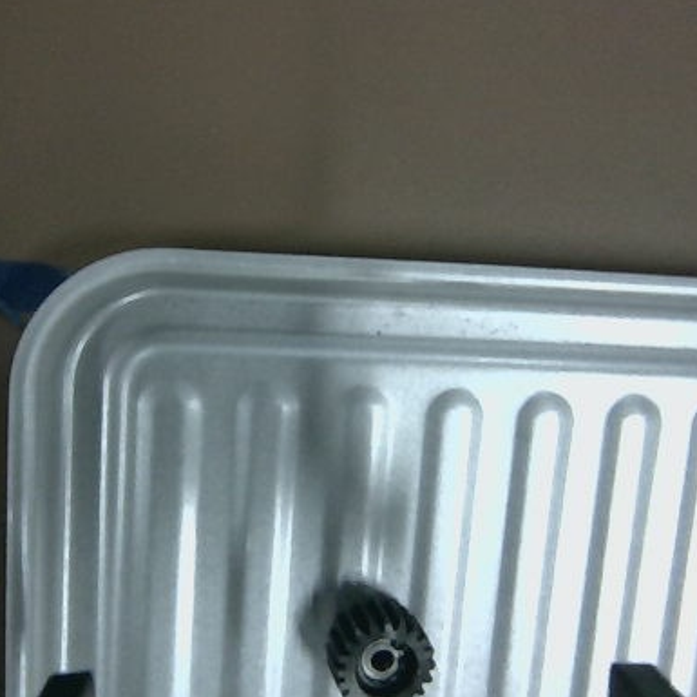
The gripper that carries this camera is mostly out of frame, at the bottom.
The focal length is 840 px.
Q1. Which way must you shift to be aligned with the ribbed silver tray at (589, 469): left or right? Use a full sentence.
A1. In the photo, the ribbed silver tray at (589, 469) is found to the right of the gripper.

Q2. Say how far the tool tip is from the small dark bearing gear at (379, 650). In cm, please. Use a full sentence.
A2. From the end effector fingertips to the small dark bearing gear at (379, 650) it is 1.9 cm.

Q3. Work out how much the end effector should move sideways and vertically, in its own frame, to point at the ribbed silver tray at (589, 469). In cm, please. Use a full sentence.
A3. The sideways and vertical offset from the gripper's axis to the ribbed silver tray at (589, 469) is 5.5 cm right and 3.6 cm up.

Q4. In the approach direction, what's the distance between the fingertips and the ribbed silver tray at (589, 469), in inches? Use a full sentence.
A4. The approach-axis offset between the TCP and the ribbed silver tray at (589, 469) is 1.1 in.

